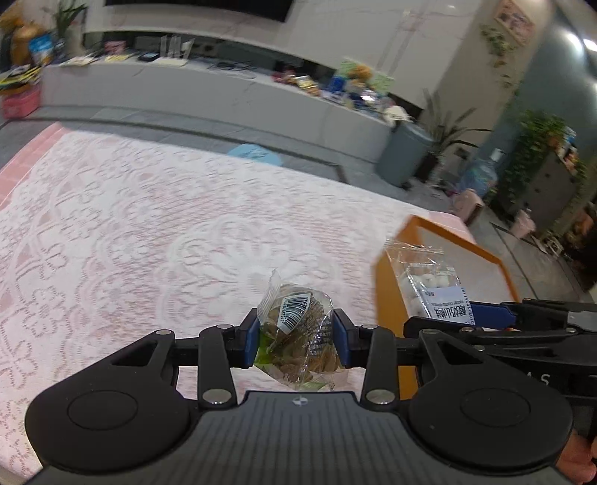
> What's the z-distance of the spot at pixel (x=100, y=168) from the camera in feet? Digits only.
1.2
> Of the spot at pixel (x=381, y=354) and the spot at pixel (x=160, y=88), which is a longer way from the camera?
spot at pixel (x=160, y=88)
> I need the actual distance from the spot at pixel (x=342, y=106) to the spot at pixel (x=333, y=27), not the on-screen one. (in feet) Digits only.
1.8
